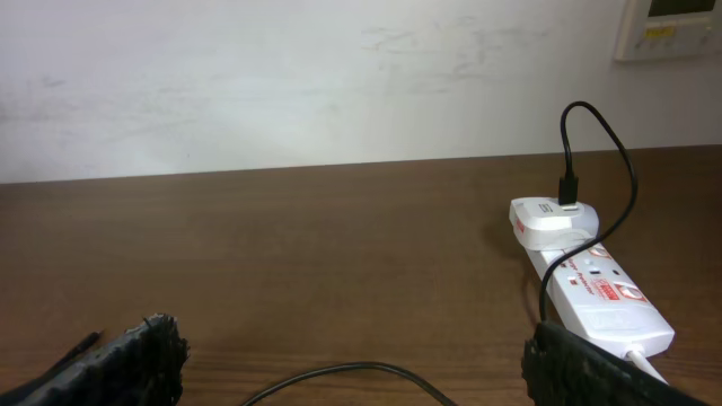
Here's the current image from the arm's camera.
Input: what is distance of the surface at (91, 371) to the camera
A) 17.2 cm B) 10.6 cm C) 4.0 cm D) 6.5 cm
Output: D
Input: More than 72 cm between the camera and the surface at (244, 267)?
A) Yes B) No
Output: B
Input: What's the camera depth reading for the surface at (288, 113)?
A) 113.8 cm B) 60.2 cm
Output: B
